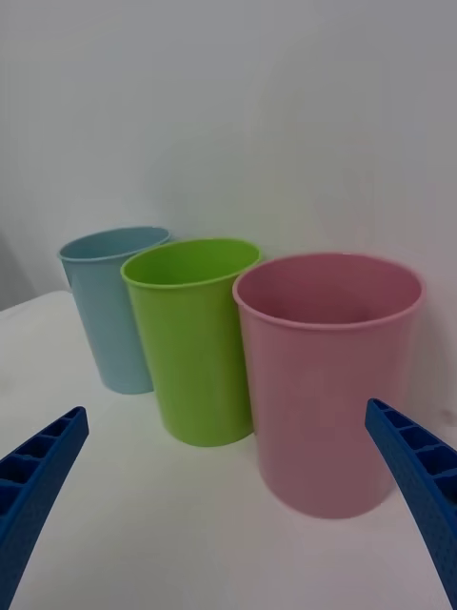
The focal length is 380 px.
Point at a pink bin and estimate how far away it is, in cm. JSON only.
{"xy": [314, 346], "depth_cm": 27.8}
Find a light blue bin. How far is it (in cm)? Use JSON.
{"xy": [92, 272], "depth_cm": 48.7}
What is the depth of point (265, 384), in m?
0.336
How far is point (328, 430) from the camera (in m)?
0.317
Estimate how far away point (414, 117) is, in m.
0.320
